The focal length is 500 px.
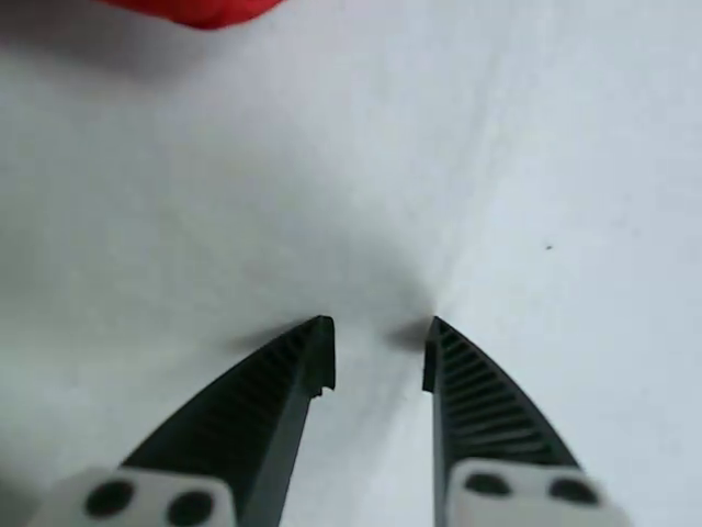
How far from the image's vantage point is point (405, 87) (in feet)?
0.407

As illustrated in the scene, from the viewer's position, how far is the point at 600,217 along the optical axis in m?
0.140

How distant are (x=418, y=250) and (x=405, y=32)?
55 mm

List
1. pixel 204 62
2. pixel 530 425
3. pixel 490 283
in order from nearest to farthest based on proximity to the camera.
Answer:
pixel 530 425 < pixel 204 62 < pixel 490 283

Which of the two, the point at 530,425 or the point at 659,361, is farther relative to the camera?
the point at 659,361

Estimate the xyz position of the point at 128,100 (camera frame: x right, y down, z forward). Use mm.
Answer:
(-51, -37, 117)

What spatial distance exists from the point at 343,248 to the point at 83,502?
82mm

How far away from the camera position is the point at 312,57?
11.9cm

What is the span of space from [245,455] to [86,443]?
0.080 metres

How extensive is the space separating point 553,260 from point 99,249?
0.122 m

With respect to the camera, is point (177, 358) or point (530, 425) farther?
point (177, 358)

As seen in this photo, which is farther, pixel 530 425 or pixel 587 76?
pixel 587 76

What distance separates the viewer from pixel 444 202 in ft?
0.439

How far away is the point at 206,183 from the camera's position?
0.125 metres

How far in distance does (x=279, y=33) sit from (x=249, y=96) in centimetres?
1.6

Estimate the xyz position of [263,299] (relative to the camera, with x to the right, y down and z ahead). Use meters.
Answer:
(-0.022, 0.011, 0.135)

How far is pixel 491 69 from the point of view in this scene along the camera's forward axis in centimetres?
12.5

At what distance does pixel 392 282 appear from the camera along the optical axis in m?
0.139

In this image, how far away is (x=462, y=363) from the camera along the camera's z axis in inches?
4.33

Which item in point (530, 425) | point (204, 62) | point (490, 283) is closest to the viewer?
point (530, 425)

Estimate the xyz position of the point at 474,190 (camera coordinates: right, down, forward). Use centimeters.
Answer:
(3.5, -1.8, 13.4)

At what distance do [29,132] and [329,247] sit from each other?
0.250 feet

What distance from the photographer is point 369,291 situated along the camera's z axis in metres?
0.139
